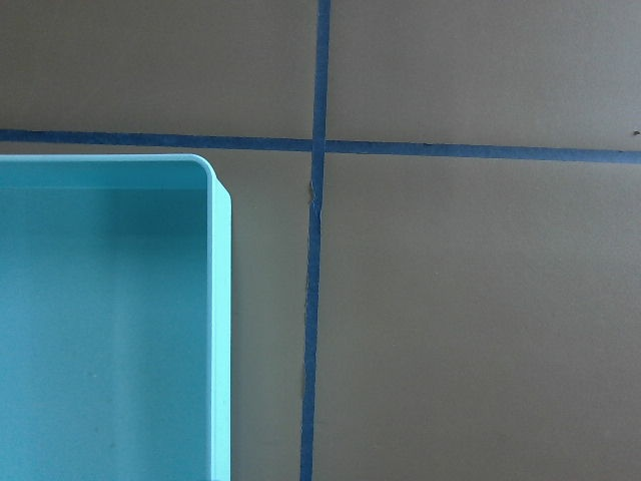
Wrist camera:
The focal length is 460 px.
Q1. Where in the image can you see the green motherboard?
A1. no green motherboard visible

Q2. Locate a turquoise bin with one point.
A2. (x=215, y=300)

